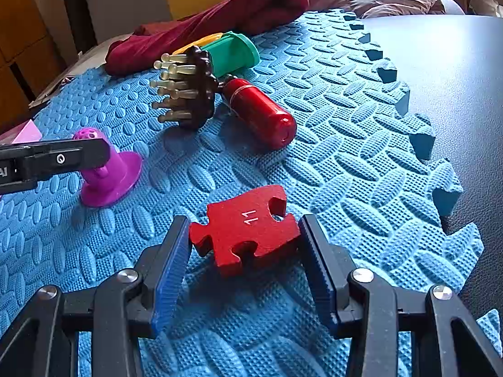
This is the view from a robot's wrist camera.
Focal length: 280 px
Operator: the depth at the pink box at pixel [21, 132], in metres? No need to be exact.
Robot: 0.28 metres.
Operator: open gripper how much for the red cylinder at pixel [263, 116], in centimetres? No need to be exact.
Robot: 2 centimetres.
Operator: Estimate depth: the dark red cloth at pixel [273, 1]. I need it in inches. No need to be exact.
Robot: 13 inches.
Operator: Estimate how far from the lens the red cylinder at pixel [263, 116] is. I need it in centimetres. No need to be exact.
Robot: 17 centimetres.
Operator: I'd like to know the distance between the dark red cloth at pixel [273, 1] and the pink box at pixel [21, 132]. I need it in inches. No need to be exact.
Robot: 15 inches.
